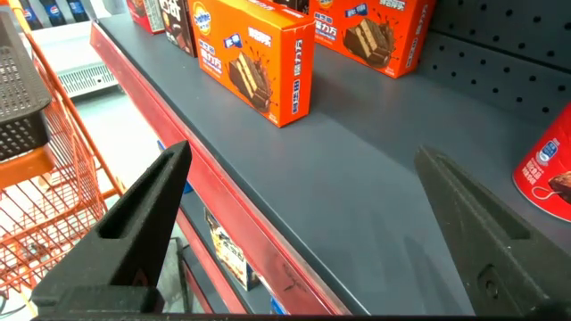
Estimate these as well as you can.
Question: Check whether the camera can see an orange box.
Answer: yes

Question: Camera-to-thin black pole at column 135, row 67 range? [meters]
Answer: not in view

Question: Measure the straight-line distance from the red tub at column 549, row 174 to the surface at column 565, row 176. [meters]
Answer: roughly 0.012 m

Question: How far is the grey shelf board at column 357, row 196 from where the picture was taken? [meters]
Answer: roughly 0.235 m

